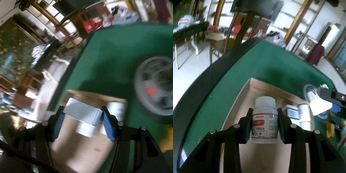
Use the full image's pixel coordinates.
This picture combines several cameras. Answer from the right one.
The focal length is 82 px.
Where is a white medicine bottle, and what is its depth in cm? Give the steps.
Location: (265, 120)
Edges: (252, 119), (278, 119)
Span in pixels = 278 - 252 = 26 px
True span ~ 3.1 cm
Depth = focal length * true span / span in pixels = 82 * 3.1 / 26 = 9.8 cm
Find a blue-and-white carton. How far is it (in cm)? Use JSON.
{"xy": [292, 113], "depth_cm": 16.4}
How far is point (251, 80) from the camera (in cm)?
18.8
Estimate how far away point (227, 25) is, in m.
1.57
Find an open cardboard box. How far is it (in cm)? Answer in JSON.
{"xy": [243, 98], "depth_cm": 17.9}
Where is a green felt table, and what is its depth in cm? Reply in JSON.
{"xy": [264, 66], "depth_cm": 29.9}
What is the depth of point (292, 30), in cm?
144.2
